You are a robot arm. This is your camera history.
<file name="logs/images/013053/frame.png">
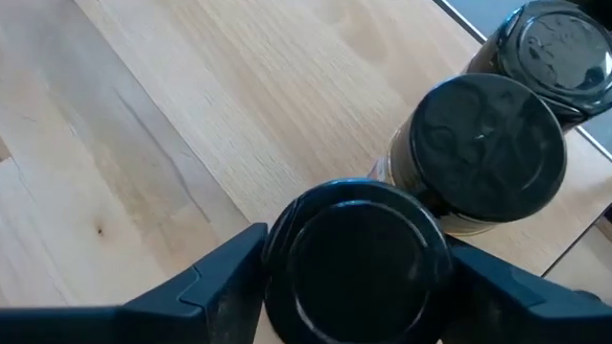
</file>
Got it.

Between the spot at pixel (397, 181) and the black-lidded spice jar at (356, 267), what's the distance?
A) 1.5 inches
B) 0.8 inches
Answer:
A
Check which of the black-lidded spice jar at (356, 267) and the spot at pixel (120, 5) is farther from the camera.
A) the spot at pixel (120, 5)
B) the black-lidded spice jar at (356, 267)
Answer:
A
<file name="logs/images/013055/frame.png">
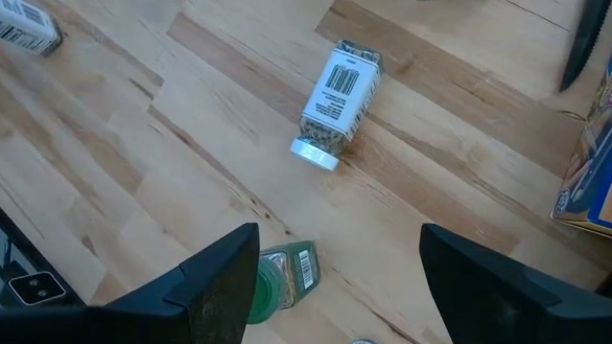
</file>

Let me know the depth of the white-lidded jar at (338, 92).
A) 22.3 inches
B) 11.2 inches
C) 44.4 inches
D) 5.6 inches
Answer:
B
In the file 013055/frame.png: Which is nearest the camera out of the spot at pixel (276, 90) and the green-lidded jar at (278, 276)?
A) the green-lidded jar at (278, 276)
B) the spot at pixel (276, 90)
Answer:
A
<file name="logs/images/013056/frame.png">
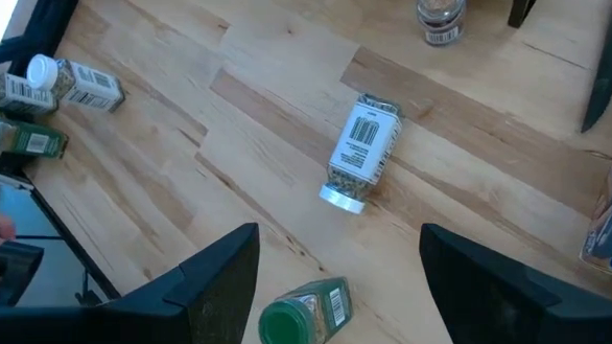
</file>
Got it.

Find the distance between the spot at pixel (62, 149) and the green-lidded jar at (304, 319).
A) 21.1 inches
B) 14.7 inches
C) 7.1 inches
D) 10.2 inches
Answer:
A
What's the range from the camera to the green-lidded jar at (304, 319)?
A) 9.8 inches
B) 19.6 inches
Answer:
A
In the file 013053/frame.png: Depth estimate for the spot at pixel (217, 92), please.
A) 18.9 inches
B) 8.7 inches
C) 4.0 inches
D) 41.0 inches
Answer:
B
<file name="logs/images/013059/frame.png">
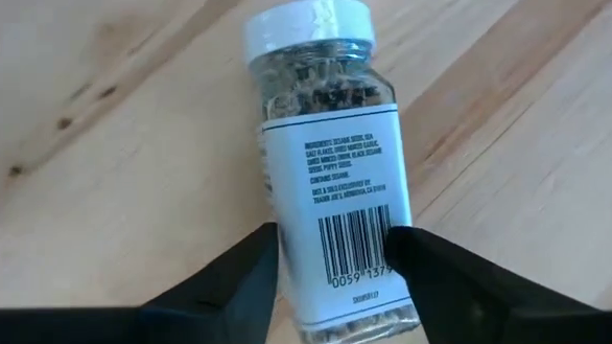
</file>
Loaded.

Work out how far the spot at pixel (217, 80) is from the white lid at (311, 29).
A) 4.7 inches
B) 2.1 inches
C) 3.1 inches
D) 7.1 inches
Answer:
B
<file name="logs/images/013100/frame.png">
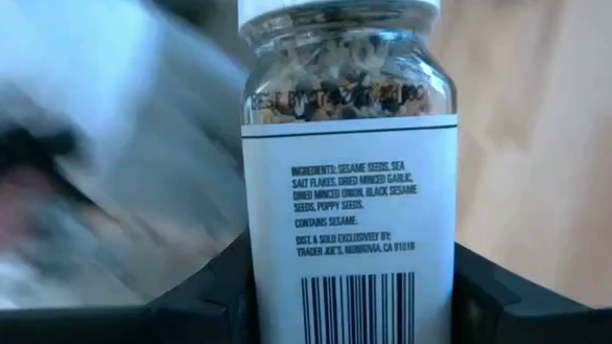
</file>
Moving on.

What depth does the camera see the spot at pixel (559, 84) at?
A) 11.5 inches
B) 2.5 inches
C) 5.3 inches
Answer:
A
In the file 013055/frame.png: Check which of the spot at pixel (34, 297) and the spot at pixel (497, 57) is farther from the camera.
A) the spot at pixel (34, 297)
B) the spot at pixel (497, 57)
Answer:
A
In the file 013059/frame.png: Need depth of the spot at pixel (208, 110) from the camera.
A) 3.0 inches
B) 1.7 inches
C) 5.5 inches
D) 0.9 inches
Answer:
C
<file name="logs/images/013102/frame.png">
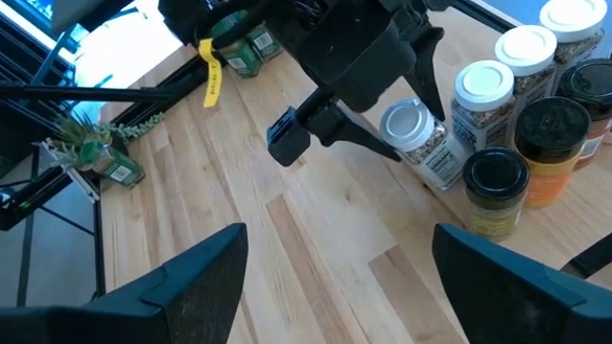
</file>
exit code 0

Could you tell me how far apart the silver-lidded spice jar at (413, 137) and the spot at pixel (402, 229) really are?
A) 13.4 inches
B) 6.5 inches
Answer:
B
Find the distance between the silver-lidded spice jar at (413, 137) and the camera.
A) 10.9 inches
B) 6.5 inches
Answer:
A
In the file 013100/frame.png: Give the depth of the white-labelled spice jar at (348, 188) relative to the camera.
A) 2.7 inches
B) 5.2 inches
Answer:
A
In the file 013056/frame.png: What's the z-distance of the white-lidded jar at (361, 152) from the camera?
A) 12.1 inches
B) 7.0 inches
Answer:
A
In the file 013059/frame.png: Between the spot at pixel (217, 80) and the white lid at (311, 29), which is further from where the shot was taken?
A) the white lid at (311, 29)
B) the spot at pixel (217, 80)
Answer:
B
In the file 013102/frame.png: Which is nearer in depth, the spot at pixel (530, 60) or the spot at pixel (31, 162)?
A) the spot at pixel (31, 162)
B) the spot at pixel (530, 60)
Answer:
B
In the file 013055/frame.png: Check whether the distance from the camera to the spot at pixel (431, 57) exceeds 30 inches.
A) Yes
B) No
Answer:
B
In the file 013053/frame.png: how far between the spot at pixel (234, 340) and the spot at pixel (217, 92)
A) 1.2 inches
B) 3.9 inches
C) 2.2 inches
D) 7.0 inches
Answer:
D
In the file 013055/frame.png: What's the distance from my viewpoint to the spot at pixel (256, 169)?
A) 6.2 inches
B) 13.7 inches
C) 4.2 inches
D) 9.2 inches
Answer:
B
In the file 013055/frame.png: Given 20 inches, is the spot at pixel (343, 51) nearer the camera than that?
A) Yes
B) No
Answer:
A
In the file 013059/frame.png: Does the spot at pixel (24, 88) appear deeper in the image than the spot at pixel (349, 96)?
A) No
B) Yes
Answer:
B
